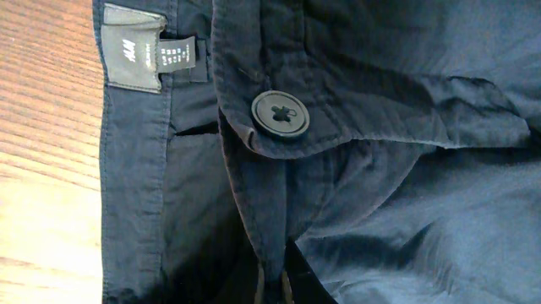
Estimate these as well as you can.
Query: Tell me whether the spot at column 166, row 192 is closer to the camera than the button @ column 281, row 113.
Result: no
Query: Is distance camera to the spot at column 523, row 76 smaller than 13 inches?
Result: yes
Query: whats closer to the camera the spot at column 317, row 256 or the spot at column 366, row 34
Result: the spot at column 366, row 34
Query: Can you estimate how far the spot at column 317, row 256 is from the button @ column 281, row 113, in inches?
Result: 4.1 inches
